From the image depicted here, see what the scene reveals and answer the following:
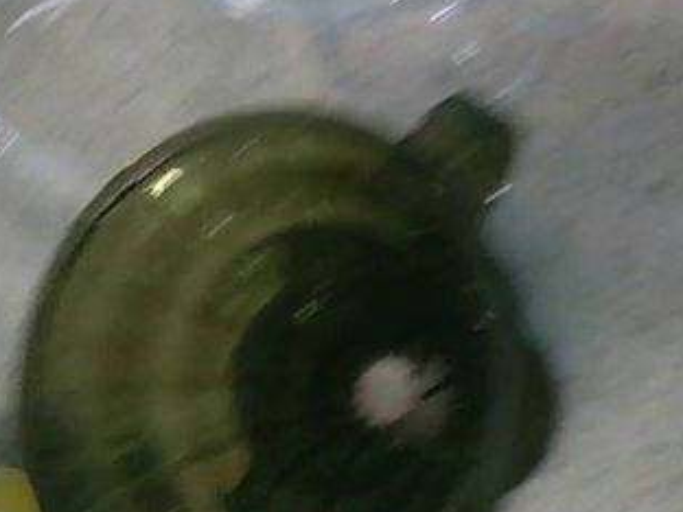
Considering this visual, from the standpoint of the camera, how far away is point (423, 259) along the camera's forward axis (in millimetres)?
197

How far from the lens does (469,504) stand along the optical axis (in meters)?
0.149

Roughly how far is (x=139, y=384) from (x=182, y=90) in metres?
0.126

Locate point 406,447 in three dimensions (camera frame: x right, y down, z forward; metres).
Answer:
(0.018, 0.051, 0.235)

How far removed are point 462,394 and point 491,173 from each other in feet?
0.278

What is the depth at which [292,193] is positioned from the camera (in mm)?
193

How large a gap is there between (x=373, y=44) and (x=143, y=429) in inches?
5.40

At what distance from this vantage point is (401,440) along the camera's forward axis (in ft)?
0.776

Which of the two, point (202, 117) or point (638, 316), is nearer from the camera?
point (638, 316)

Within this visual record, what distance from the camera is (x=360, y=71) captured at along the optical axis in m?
0.268

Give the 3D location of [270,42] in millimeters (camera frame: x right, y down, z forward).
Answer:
(-23, -70, 283)

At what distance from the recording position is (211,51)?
291 millimetres

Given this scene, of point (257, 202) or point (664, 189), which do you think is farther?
point (664, 189)

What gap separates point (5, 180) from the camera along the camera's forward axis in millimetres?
312

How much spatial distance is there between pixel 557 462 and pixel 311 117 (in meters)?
0.112

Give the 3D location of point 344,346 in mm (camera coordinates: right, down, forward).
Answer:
(1, 24, 237)

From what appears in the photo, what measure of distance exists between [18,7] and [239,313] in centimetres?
18.3

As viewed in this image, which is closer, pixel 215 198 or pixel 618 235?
pixel 215 198

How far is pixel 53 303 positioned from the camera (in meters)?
0.186

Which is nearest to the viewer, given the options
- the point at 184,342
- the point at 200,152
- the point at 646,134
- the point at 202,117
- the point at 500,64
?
the point at 200,152

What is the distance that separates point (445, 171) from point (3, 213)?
0.199 m

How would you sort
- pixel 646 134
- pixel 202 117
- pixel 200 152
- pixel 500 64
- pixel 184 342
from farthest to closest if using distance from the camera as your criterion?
pixel 202 117 → pixel 500 64 → pixel 646 134 → pixel 184 342 → pixel 200 152

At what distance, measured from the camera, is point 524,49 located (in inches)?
9.76
